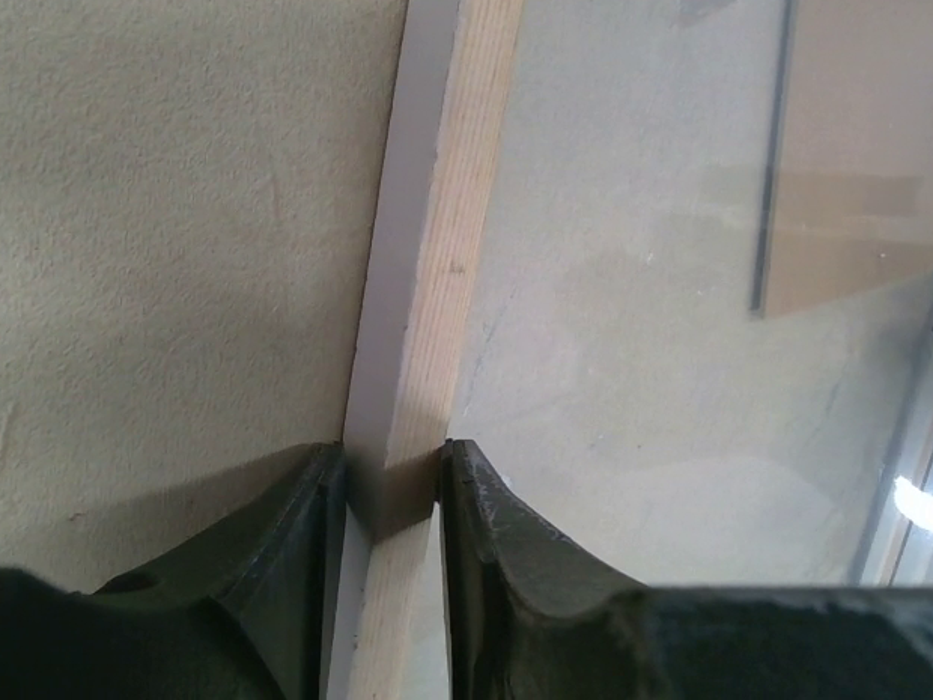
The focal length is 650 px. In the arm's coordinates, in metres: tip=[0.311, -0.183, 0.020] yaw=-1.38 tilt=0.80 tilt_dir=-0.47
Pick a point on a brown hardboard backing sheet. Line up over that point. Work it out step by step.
Brown hardboard backing sheet: pixel (869, 188)
Where the gripper would land: (395, 454)
Error right in the picture ≈ 0.222 m
Error up in the picture ≈ 0.061 m
Picture right, in the arm's axes = (cos(yaw), sin(yaw)) = (cos(-1.38), sin(-1.38)) = (0.190, -0.982)
Picture up, in the arm's axes = (-sin(yaw), cos(yaw)) = (0.982, 0.190)
Move = error right * picture right + error up * picture up = 0.222 * (0.190, -0.982) + 0.061 * (0.982, 0.190) = (0.102, -0.206) m
Goal = tip + move = (0.311, -0.183) + (0.102, -0.206) = (0.413, -0.389) m
Length of the move = sqrt(0.102^2 + (-0.206)^2) = 0.230 m
Already lined up (within 0.02 m)? 0.230 >= 0.02, so no
